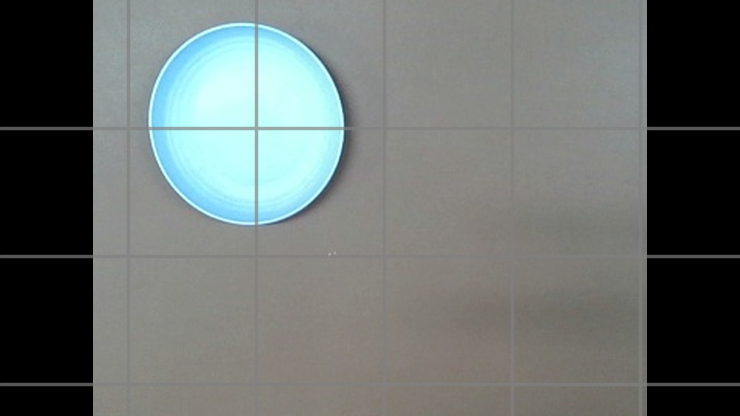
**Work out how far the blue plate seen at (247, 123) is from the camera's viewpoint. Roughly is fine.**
0.63 m

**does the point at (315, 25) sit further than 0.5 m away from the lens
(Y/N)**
Y

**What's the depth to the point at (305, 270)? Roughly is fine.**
0.65 m

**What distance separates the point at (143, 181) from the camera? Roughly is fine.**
0.65 m

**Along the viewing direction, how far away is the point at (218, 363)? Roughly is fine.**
0.67 m

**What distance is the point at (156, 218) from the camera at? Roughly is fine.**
0.65 m

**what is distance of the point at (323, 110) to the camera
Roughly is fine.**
0.62 m

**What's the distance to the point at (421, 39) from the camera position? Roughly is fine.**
0.62 m

